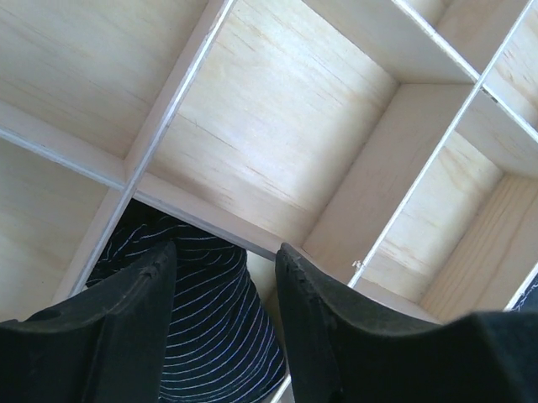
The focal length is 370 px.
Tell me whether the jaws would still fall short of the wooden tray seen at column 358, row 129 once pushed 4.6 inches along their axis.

no

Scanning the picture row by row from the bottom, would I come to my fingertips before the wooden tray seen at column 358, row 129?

yes

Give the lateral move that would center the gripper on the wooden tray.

2.8 inches right

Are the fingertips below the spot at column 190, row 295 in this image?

no

